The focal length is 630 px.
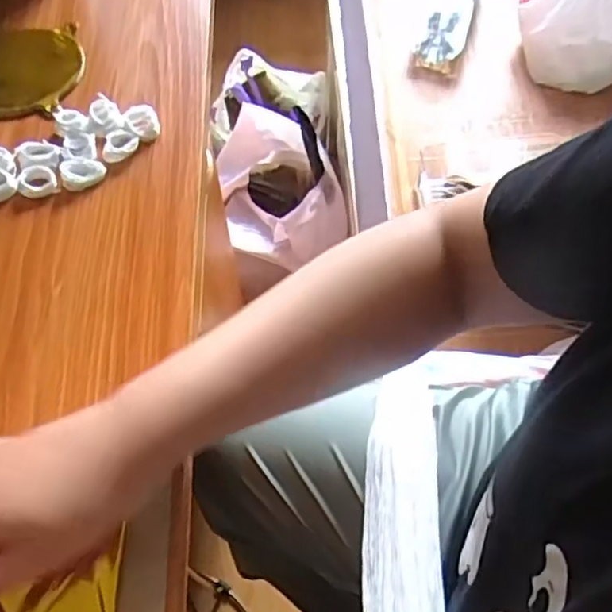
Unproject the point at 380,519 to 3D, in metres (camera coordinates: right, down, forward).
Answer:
(0.063, 0.182, 0.531)

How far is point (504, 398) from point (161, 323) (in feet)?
1.126

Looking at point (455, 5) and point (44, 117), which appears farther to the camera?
point (455, 5)

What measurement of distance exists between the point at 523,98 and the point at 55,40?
69.8 centimetres

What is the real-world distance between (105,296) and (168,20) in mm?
320

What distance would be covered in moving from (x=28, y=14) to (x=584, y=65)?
795 mm

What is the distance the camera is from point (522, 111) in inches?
38.99

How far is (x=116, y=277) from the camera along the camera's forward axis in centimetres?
45.7

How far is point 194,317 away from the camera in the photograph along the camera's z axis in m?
0.448

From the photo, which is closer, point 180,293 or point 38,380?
point 38,380

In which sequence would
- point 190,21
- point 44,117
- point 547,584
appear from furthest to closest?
1. point 190,21
2. point 44,117
3. point 547,584

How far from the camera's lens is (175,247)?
471 mm

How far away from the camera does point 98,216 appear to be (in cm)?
48.2

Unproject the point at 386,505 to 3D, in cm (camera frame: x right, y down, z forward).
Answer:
(6.9, 17.1, 53.5)

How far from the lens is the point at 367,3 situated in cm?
122.9

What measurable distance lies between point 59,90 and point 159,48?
0.100 meters

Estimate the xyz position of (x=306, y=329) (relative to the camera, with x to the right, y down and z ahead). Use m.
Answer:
(0.000, 0.014, 0.355)

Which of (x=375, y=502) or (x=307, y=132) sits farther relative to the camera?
(x=307, y=132)

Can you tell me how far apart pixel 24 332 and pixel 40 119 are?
204 mm

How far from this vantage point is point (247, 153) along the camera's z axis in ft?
4.184

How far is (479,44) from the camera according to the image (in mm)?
1079

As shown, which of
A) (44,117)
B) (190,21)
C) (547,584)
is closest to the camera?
(547,584)

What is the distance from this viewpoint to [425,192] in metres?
0.933
